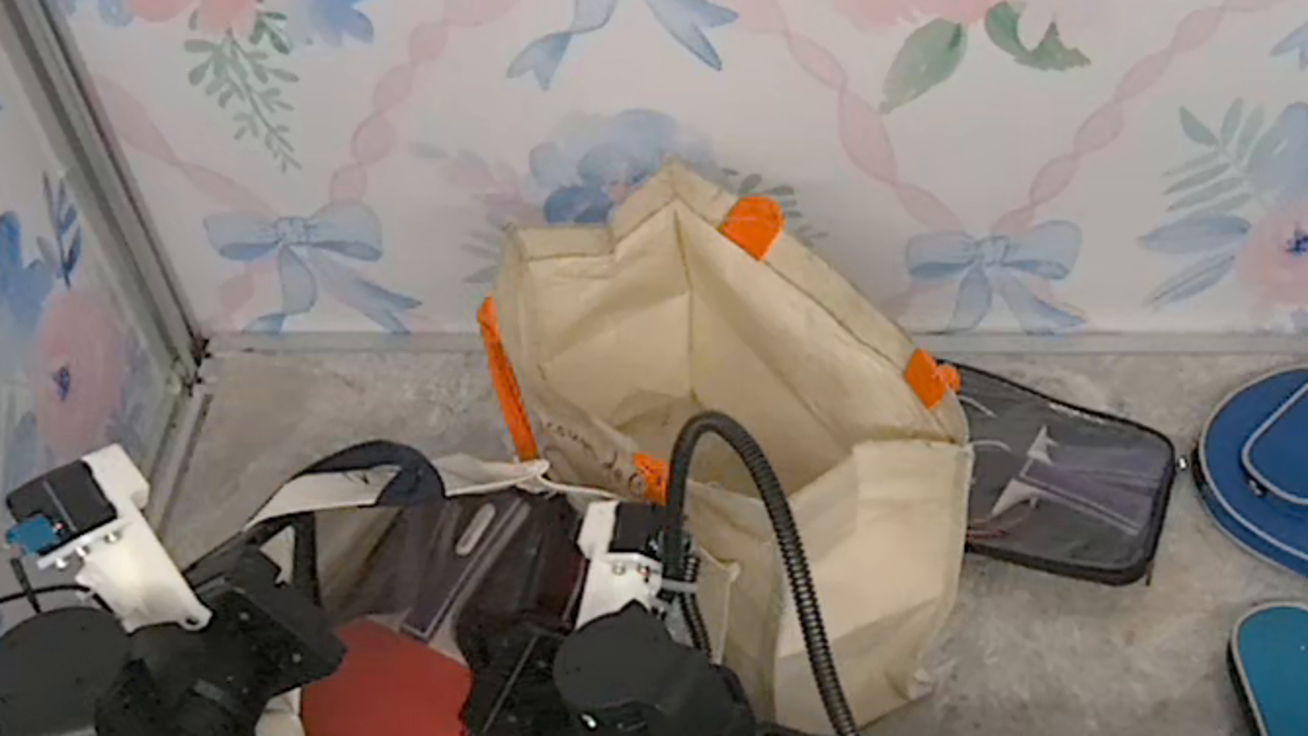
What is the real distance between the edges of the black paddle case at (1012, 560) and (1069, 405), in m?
0.16
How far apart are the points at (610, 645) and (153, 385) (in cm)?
76.6
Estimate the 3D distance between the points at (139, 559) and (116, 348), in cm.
60.7
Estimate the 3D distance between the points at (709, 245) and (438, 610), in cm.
31.7
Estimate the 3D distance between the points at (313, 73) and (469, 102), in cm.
11.2
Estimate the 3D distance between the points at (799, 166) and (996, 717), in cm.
44.9
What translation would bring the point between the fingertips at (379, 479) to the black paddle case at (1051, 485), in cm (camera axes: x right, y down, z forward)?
40.7, 0.0, 36.1
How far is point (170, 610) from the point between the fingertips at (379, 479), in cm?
12.9
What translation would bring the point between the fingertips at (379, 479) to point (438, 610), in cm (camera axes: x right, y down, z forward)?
0.4, 7.5, 10.5
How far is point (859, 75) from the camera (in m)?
1.07
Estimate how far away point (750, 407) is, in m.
1.06
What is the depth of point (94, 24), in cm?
102.7
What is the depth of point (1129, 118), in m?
1.10
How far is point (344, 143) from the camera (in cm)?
111.5
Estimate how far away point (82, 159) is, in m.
1.08
